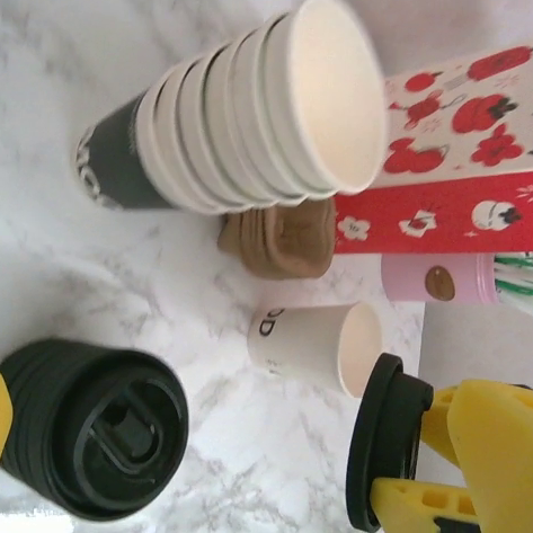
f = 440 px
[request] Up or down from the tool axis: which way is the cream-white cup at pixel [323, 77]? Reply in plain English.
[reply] To aim directly at the cream-white cup at pixel [323, 77], the end effector must shift, in its own frame, up.
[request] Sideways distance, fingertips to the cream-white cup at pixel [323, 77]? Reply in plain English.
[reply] The arm's lateral step to align the jaws with the cream-white cup at pixel [323, 77] is 40 mm right.
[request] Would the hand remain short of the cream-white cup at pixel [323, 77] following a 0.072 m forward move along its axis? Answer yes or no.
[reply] yes
